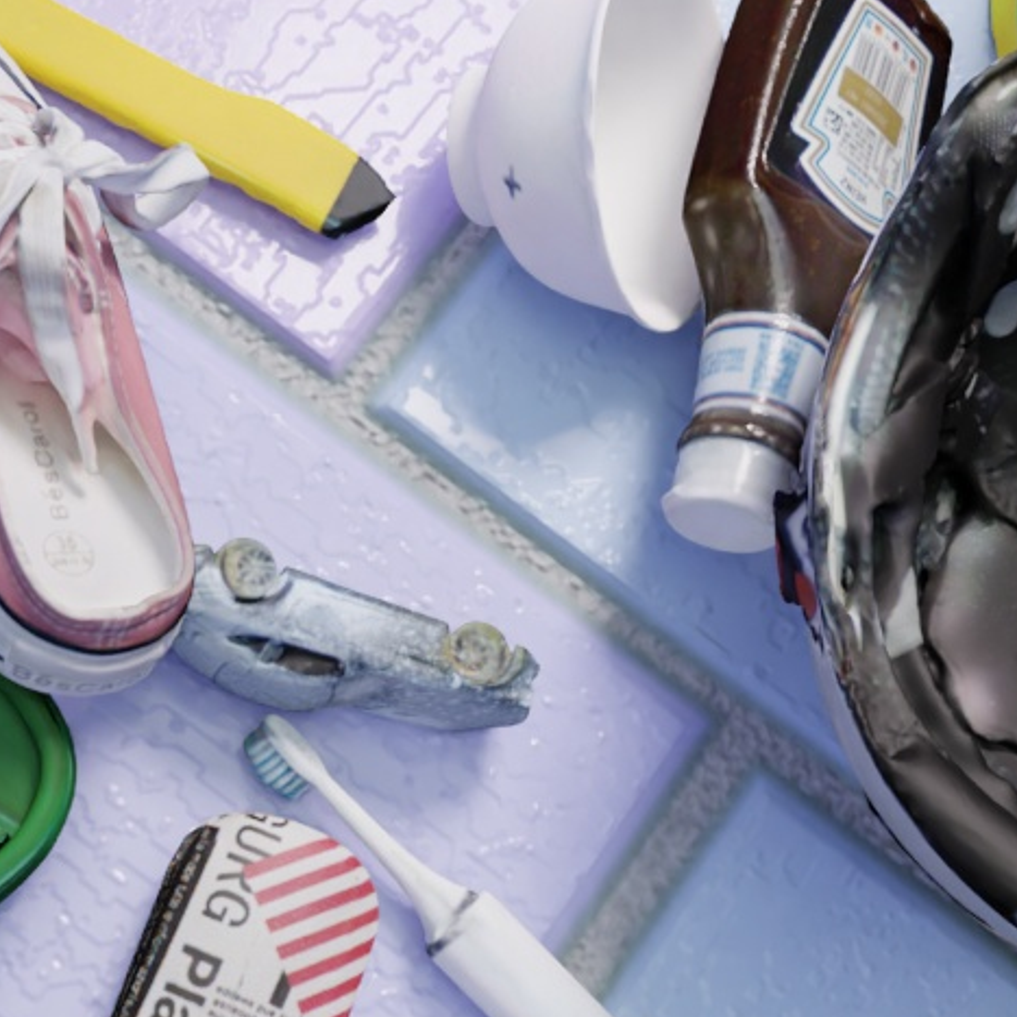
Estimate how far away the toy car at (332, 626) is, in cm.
58.2
